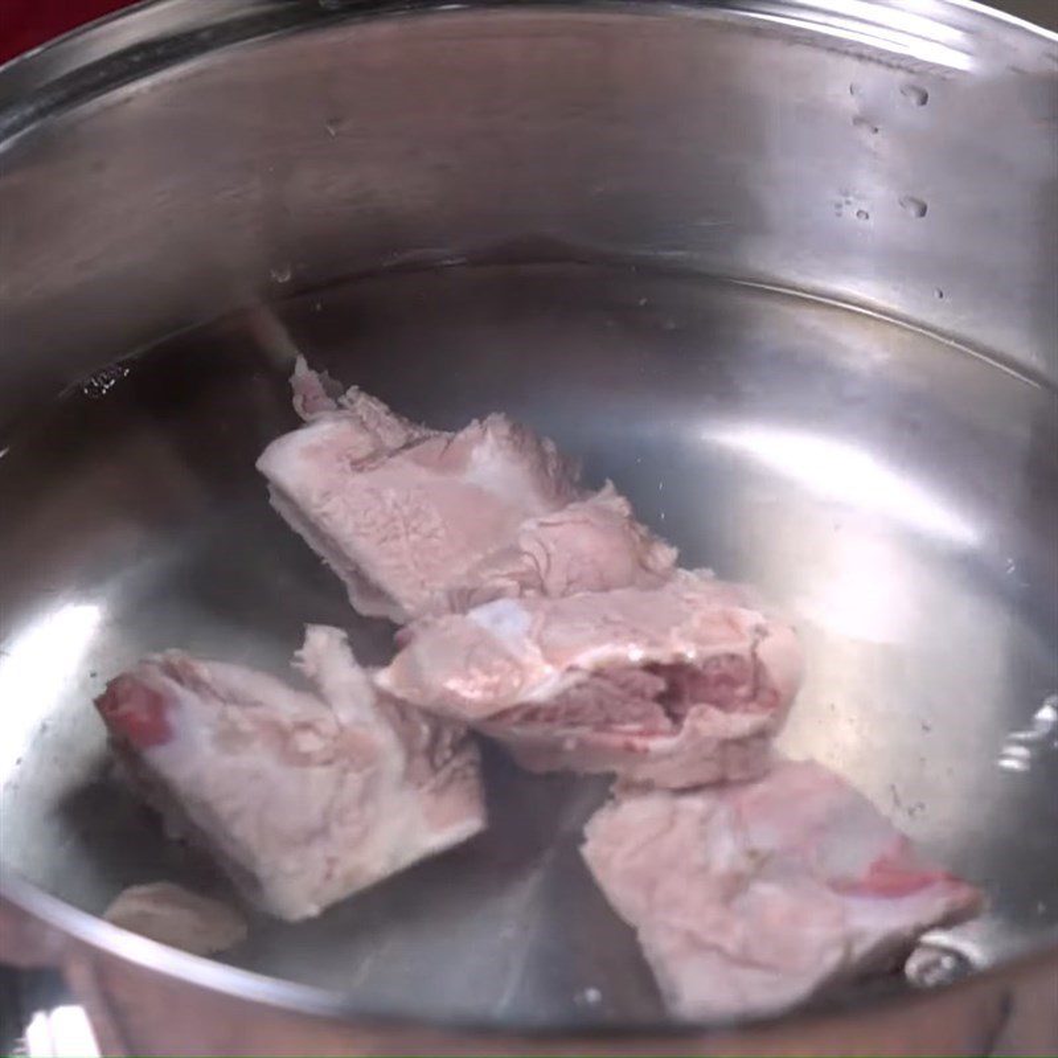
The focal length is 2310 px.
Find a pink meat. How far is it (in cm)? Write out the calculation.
Pixel: (614, 681)
Opposite edges: (384, 669), (796, 689)
Apparent size = sqrt((796 - 384)**2 + (689 - 669)**2) = 412 px
Physical size ~ 8.0 cm
Distance from the camera = focal length * physical size / apparent size = 2310 * 8.0 / 412 = 44.9 cm
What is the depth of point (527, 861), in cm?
44.3
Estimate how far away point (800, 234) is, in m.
0.56
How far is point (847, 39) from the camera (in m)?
0.51
